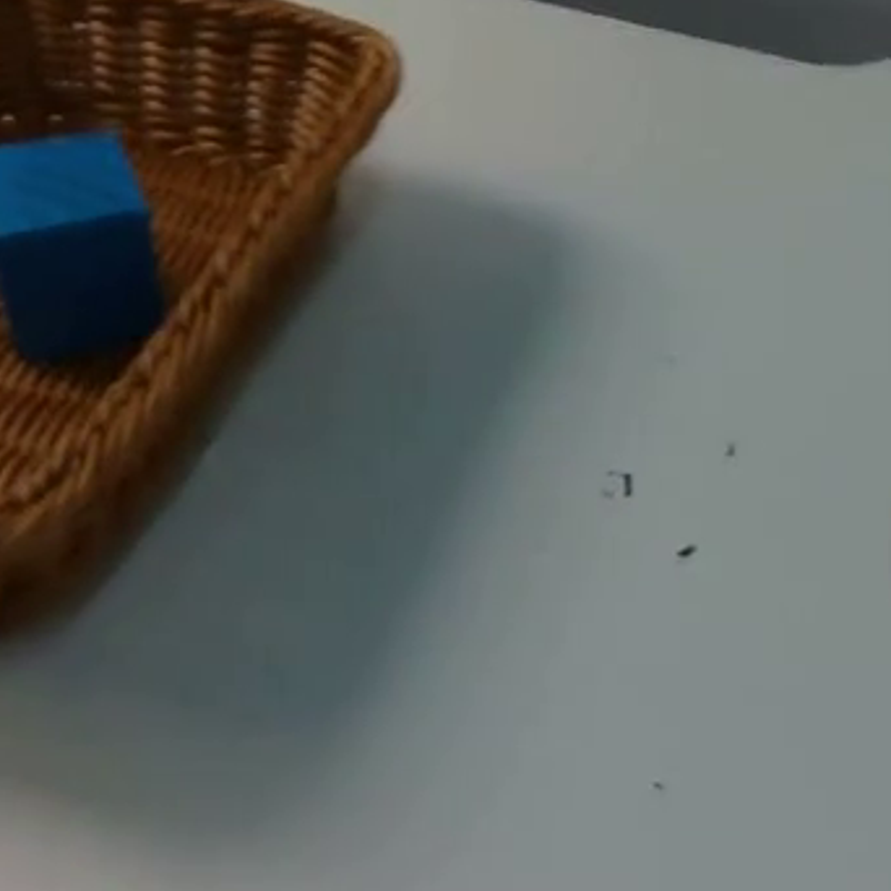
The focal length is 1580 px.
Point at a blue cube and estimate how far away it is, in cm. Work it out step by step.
Location: (61, 204)
Edge pixels: (43, 142), (101, 353)
Size in pixels = sqrt((101 - 43)^2 + (353 - 142)^2) = 219 px
Physical size: about 7.0 cm
Distance from the camera = focal length * physical size / size in pixels = 1580 * 7.0 / 219 = 50.5 cm
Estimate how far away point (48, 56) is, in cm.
62.8
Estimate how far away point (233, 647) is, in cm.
48.4
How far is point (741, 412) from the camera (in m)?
0.58
